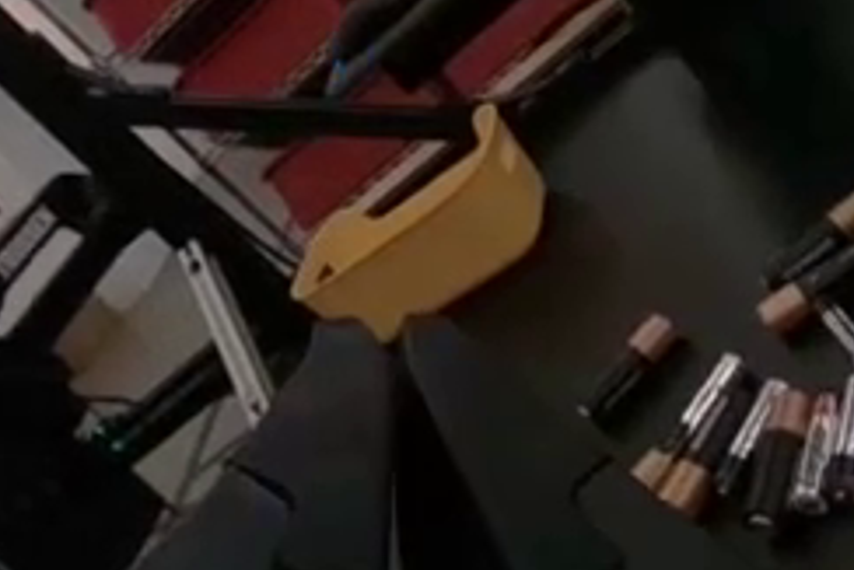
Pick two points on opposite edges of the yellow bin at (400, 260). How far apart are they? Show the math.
Physical size ≈ 14.7 cm
Edges: (319, 315), (531, 160)
Size in pixels = √((531 - 319)² + (315 - 160)²) = 263 px
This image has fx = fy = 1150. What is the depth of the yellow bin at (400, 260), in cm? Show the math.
Depth = focal length · physical size / size in pixels = 1150 · 14.7 / 263 = 64.3 cm
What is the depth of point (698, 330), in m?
0.454
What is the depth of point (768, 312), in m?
0.404
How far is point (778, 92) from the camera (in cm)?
54.9
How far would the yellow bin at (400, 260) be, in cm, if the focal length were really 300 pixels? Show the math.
Depth = focal length · physical size / size in pixels = 300 · 14.7 / 263 = 16.8 cm
